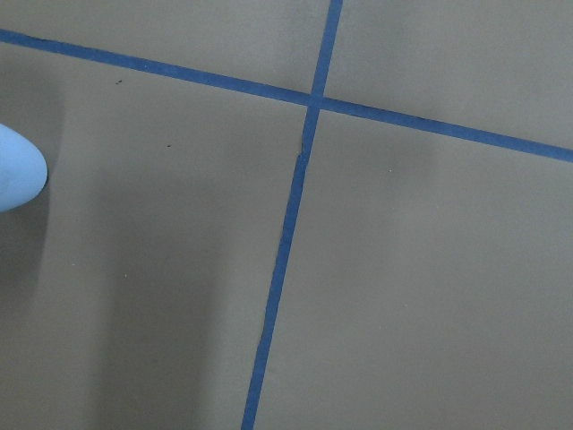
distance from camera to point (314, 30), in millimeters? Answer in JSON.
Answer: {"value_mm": 341}
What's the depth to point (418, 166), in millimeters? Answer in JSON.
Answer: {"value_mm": 346}
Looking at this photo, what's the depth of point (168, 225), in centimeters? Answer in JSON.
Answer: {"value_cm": 34.2}
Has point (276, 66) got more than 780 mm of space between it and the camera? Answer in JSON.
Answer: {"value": false}
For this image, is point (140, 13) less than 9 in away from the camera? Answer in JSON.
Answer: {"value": false}
